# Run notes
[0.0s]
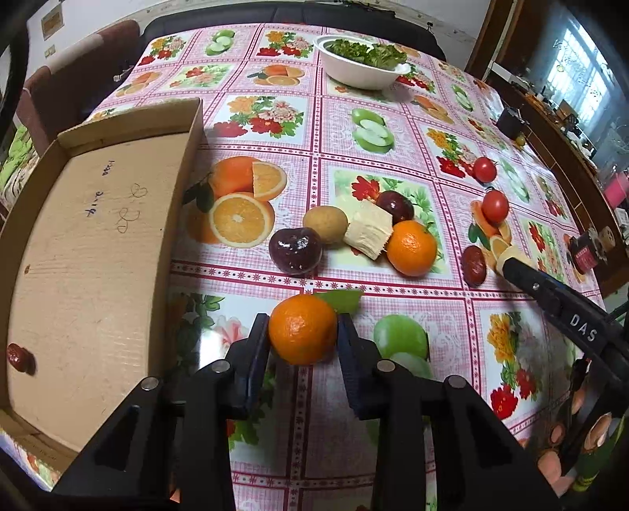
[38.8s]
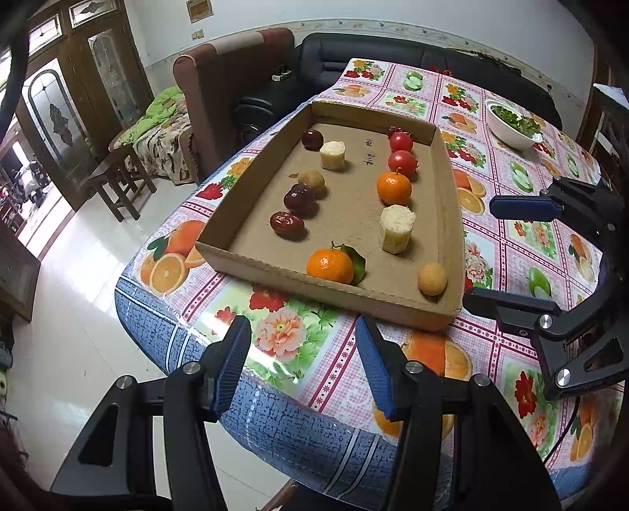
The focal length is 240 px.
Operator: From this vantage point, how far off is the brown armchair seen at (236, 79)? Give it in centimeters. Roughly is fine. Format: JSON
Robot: {"estimate_cm": 109}
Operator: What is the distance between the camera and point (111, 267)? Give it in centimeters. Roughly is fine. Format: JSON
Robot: {"estimate_cm": 127}
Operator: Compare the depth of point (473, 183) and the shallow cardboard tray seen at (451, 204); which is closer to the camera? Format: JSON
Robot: {"estimate": "shallow cardboard tray seen at (451, 204)"}
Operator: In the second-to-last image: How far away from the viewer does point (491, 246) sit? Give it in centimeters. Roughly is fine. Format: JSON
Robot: {"estimate_cm": 18}
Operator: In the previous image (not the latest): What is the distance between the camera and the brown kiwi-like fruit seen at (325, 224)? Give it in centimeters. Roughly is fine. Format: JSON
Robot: {"estimate_cm": 14}
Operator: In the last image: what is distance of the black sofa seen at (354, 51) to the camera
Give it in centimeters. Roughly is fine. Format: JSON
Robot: {"estimate_cm": 109}
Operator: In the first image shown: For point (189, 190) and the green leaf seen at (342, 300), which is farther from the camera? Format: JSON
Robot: {"estimate": "point (189, 190)"}
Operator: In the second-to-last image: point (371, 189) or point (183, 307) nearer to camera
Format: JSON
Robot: {"estimate": "point (183, 307)"}
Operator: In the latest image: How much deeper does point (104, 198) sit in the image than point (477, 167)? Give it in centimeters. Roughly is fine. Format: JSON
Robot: {"estimate_cm": 102}
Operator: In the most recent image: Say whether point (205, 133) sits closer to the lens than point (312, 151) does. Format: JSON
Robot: {"estimate": false}
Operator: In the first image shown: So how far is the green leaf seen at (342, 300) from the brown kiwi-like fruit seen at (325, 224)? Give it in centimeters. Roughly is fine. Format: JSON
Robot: {"estimate_cm": 5}
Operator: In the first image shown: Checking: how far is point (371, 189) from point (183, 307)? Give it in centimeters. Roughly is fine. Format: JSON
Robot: {"estimate_cm": 17}
